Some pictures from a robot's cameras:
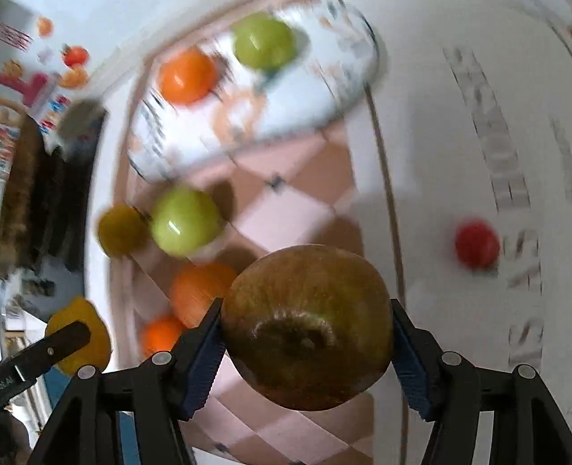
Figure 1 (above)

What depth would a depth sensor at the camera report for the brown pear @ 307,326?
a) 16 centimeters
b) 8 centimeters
b)
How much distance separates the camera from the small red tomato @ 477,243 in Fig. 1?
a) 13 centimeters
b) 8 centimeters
a)
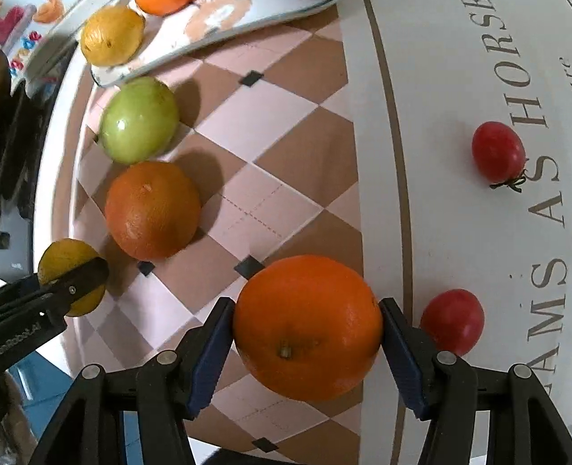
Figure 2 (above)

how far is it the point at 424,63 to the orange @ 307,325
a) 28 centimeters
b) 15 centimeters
b)
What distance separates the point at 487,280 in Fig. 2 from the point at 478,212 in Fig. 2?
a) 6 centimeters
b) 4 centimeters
b)
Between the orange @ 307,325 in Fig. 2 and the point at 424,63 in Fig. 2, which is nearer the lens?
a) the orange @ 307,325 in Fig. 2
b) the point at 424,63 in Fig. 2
a)
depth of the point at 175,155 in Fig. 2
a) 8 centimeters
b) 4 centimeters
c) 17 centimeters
c)
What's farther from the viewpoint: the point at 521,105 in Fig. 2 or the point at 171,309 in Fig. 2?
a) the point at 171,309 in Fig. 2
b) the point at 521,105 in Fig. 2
a)
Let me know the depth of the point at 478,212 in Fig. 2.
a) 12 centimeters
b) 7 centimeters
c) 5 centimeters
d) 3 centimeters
a)
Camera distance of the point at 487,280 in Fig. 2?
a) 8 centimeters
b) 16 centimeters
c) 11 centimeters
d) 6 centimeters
c)
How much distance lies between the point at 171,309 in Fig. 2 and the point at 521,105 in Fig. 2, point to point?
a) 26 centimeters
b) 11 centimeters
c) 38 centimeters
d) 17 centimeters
a)
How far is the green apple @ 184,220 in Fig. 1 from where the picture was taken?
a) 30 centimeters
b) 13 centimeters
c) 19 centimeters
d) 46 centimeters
c)
